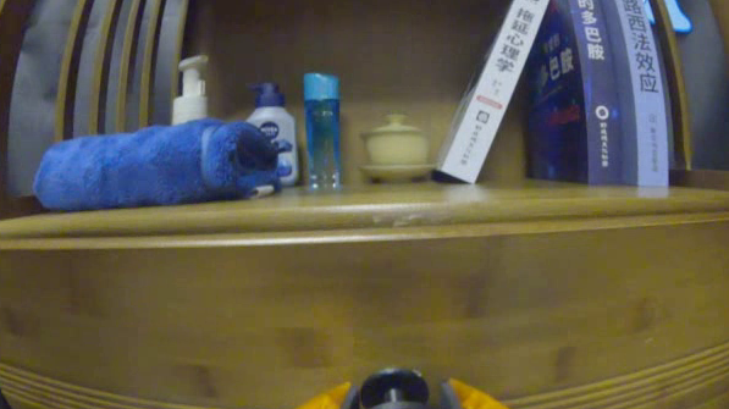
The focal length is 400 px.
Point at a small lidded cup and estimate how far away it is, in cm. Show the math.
Pixel: (396, 147)
Edges: (364, 148), (429, 148)
Span in the image = 429 - 364 = 65 px
Real span ≈ 6.7 cm
Distance from the camera = focal length * real span / span in the image = 400 * 6.7 / 65 = 41.2 cm
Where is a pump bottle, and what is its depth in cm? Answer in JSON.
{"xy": [192, 92], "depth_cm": 38.2}
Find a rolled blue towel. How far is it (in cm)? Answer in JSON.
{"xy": [154, 165], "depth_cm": 20.2}
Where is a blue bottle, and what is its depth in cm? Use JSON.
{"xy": [322, 127], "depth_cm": 40.6}
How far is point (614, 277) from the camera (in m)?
0.153
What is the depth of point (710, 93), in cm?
57.9
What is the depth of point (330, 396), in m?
0.135
